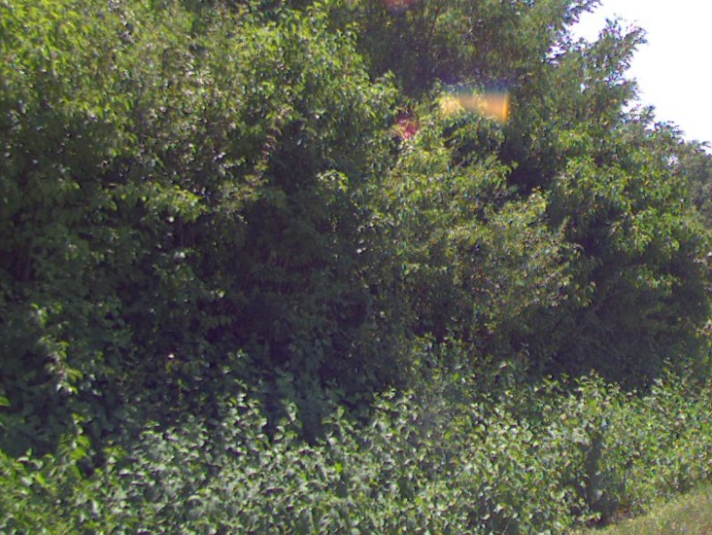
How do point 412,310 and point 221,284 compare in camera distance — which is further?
point 412,310

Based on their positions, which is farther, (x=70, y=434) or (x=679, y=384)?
(x=679, y=384)

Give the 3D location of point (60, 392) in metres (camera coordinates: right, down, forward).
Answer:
(-2.00, 0.82, 6.64)

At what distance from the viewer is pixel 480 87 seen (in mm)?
12115

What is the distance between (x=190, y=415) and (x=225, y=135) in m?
2.18

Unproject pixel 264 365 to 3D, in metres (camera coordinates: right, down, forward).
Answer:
(-0.74, 0.77, 7.89)

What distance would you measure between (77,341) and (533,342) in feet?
20.3

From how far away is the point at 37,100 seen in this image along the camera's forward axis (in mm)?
6661

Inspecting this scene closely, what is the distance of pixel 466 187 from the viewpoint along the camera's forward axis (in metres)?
9.96

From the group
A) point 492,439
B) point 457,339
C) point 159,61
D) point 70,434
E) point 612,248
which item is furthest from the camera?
point 612,248

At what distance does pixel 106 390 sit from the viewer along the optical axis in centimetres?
668

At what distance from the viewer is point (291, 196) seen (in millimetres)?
7804

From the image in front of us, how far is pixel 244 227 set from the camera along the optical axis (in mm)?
8194

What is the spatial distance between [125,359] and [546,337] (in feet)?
20.3

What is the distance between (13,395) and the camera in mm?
6169

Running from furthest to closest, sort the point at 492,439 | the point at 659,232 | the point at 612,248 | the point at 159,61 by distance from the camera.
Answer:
the point at 659,232 > the point at 612,248 > the point at 492,439 > the point at 159,61

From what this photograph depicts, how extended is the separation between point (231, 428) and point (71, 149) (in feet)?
7.14

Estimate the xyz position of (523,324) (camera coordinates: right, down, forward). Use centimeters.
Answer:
(170, 56, 973)

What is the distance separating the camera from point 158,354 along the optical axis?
7750mm

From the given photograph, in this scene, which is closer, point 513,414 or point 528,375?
point 513,414

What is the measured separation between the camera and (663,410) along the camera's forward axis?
33.8 feet

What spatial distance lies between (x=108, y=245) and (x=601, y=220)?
24.4 ft

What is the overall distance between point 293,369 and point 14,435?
2.27m
